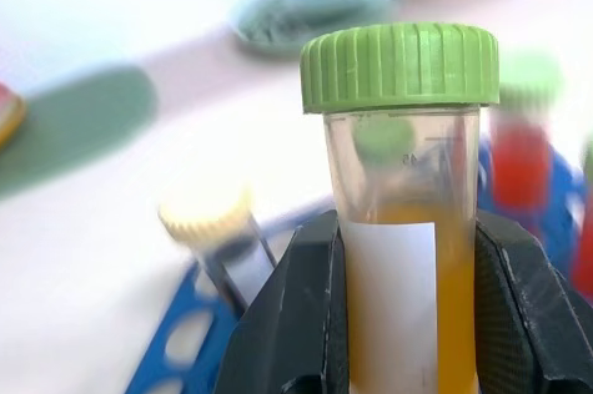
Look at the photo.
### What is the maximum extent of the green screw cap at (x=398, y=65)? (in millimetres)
~31 mm

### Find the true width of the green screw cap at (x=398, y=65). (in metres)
~0.012 m

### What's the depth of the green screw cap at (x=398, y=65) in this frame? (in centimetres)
~7.1 cm

